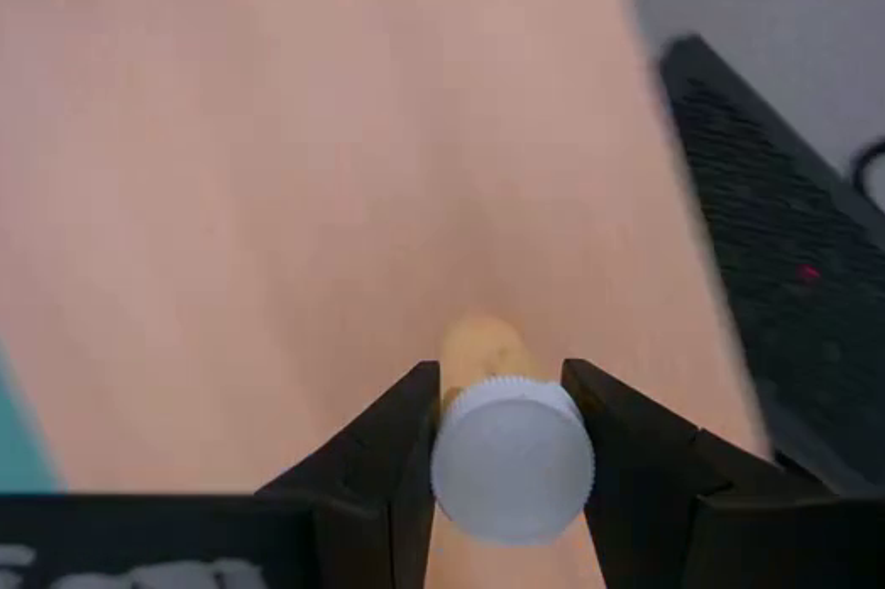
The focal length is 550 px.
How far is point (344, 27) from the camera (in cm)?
14.3
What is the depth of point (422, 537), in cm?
8.0
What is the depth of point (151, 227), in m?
0.15
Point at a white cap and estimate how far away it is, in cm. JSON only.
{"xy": [513, 454], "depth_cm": 8.4}
